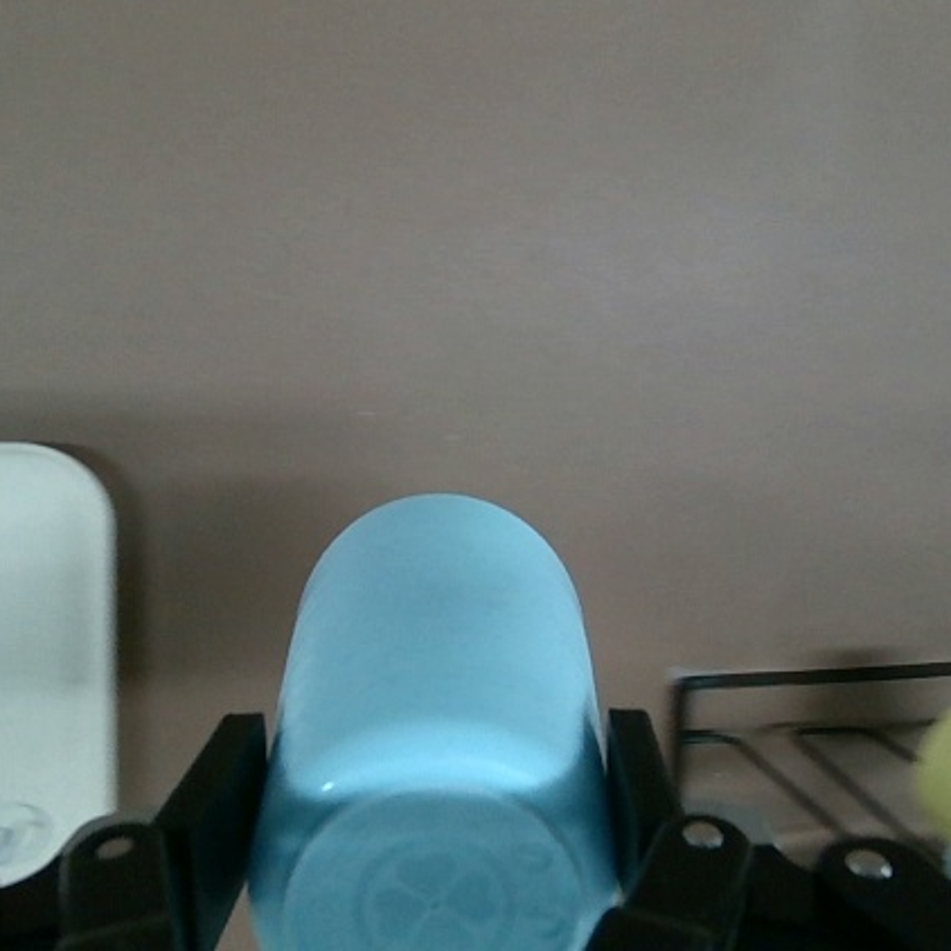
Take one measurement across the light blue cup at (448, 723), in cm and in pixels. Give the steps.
Physical size ≈ 5.2 cm
Edges: (280, 723), (596, 723)
Size in the image = 596 − 280 = 316 px
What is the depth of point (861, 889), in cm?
10.0
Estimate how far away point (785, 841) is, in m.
0.439
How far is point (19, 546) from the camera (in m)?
0.358
